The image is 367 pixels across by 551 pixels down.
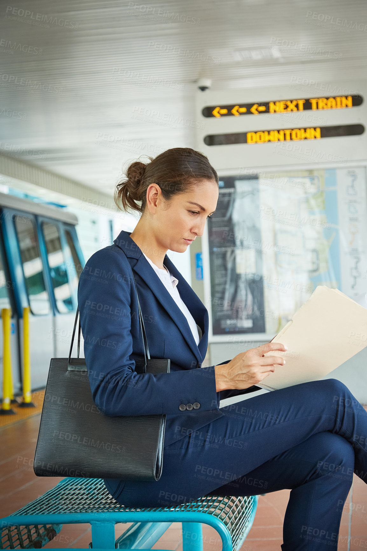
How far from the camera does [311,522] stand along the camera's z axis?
1.23 meters

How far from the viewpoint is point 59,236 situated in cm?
843

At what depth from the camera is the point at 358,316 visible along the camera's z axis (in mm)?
1232

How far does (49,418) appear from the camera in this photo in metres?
1.29

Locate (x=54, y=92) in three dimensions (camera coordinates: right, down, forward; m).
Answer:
(-1.52, -2.16, 6.18)

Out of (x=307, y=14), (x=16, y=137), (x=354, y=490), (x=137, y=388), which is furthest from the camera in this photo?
(x=16, y=137)

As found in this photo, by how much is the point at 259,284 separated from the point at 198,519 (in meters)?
3.43

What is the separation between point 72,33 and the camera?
14.9 ft

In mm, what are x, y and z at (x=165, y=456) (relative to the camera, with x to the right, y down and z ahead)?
(-45, 451, 1302)

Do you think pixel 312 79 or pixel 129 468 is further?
pixel 312 79

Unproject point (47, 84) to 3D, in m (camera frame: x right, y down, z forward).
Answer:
(-1.55, -2.17, 5.93)

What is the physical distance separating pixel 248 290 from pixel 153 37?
2430 millimetres

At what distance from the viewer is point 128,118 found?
290 inches

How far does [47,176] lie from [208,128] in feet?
23.0

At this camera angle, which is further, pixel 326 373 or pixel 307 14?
pixel 307 14

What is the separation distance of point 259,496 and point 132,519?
1.87m

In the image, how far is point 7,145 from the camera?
8688 millimetres

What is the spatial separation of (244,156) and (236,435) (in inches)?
144

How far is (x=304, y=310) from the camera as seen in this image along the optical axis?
1.24 metres

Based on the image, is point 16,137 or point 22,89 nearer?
point 22,89

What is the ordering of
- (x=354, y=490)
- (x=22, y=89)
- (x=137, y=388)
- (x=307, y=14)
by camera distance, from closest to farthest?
1. (x=137, y=388)
2. (x=354, y=490)
3. (x=307, y=14)
4. (x=22, y=89)

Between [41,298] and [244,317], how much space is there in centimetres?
404

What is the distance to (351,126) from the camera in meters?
4.53
